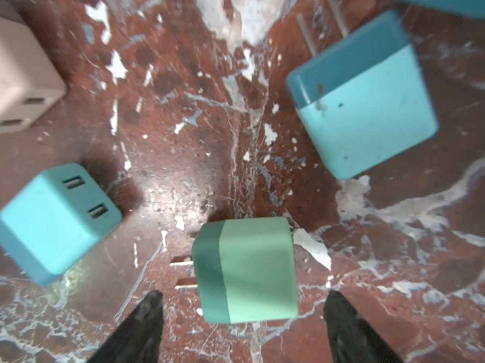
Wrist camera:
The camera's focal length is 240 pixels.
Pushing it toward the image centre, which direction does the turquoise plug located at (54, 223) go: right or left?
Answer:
Right
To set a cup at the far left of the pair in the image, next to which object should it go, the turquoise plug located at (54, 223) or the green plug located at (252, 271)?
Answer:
The turquoise plug
